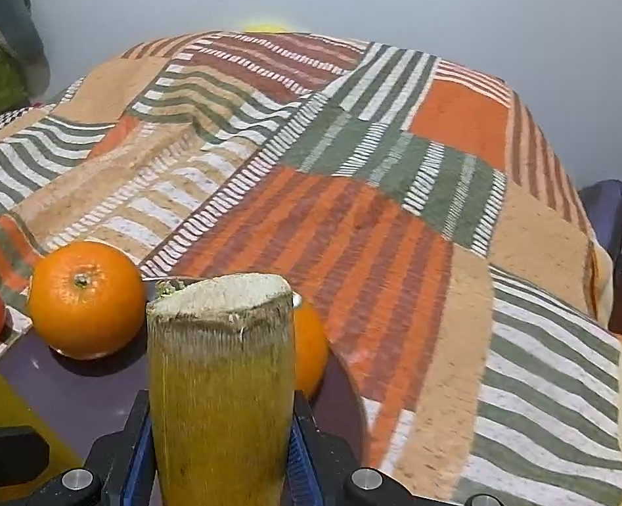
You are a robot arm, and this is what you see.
(1) how far away is point (407,199) from the camera in this shot
A. 47.8 cm
B. 33.2 cm
C. 99.2 cm
D. 68.9 cm
Solution: B.
(2) What is the depth value of the plate near (98,402)?
A. 17.1 cm
B. 12.1 cm
Solution: A.
(3) which is deeper point (368,55) or point (328,442)
A. point (328,442)
B. point (368,55)
Solution: B.
